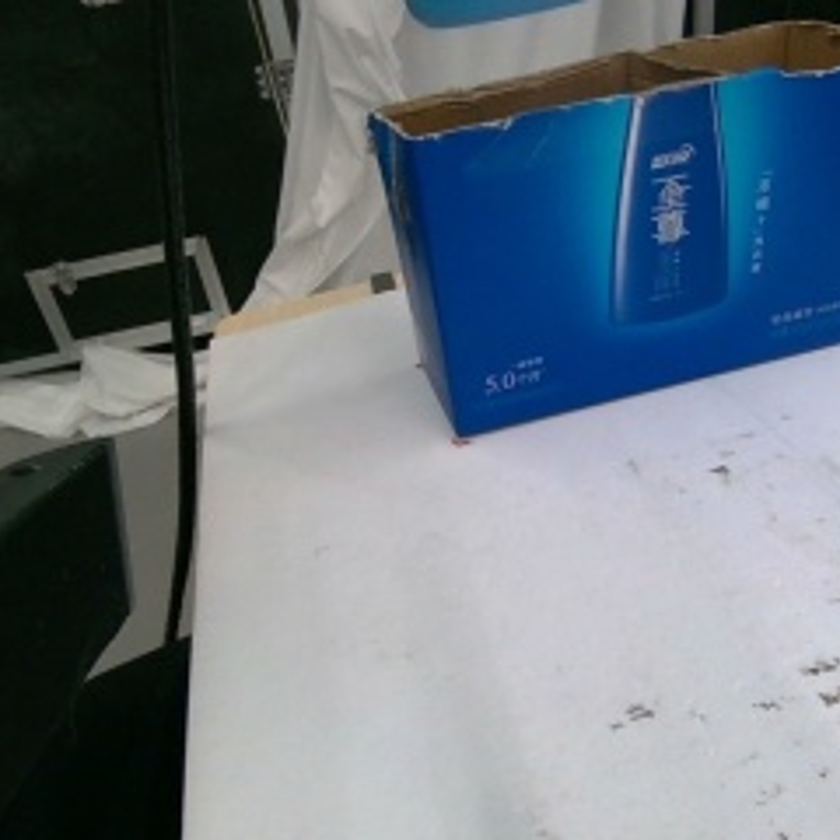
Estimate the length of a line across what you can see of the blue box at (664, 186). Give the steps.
Actual span: about 18.2 cm
Edge pixels: (634, 54), (706, 371)
Apparent span = sqrt((706 - 634)^2 + (371 - 54)^2) = 325 px
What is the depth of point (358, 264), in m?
1.809
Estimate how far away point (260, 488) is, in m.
0.415
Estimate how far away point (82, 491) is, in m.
0.081
